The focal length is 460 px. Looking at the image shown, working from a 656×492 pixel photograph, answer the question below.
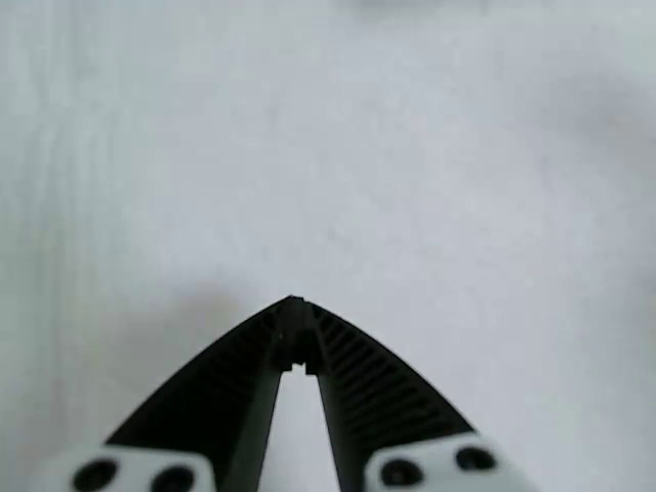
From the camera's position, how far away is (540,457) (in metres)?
0.153

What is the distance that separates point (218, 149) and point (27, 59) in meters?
0.109

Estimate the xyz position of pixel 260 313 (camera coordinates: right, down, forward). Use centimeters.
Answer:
(-1.8, 1.8, 12.4)

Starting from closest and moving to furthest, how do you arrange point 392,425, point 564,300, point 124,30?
point 392,425 < point 564,300 < point 124,30

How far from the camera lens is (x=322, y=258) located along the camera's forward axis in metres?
0.178

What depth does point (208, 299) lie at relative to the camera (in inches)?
7.04

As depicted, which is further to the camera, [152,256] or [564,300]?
[152,256]

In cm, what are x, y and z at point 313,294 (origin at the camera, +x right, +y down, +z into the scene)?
(-0.6, 1.9, 17.5)

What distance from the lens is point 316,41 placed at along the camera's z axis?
203 mm

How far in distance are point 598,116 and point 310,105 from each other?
0.372 feet

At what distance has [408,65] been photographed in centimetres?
19.5

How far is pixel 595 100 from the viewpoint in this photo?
0.181 meters

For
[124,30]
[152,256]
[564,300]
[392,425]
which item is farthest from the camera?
[124,30]

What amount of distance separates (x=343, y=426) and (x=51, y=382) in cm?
14.3

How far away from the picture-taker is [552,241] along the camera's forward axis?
170 mm

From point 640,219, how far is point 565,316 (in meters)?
0.046

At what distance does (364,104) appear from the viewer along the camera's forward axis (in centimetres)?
19.2

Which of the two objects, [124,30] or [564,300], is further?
[124,30]

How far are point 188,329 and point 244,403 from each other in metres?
0.092

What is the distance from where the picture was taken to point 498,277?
169 mm

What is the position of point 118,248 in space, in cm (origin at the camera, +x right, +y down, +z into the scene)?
(-8.5, 0.1, 18.8)

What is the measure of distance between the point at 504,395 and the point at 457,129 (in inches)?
3.98

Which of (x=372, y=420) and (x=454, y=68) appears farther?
(x=454, y=68)
